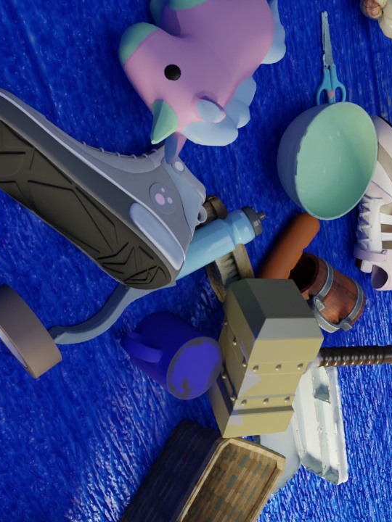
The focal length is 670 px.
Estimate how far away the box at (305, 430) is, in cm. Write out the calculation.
Edges: (333, 366), (333, 483)
Real size across the line of sight ≈ 17.0 cm
Size in the image = 483 - 366 = 117 px
Distance from the camera = focal length × real size / size in the image = 670 × 17.0 / 117 = 97.4 cm
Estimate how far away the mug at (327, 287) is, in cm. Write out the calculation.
Edges: (290, 271), (359, 317)
Real size across the line of sight ≈ 11.7 cm
Size in the image = √((359 - 290)² + (317 - 271)²) = 83 px
Distance from the camera = focal length × real size / size in the image = 670 × 11.7 / 83 = 94.4 cm
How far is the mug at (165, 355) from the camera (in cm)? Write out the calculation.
Edges: (138, 323), (213, 383)
Real size across the line of sight ≈ 11.3 cm
Size in the image = √((213 - 138)² + (383 - 323)²) = 96 px
Distance from the camera = focal length × real size / size in the image = 670 × 11.3 / 96 = 78.9 cm
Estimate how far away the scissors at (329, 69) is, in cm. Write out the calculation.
Edges: (327, 12), (327, 101)
Real size across the line of sight ≈ 11.6 cm
Size in the image = 101 - 12 = 89 px
Distance from the camera = focal length × real size / size in the image = 670 × 11.6 / 89 = 87.3 cm
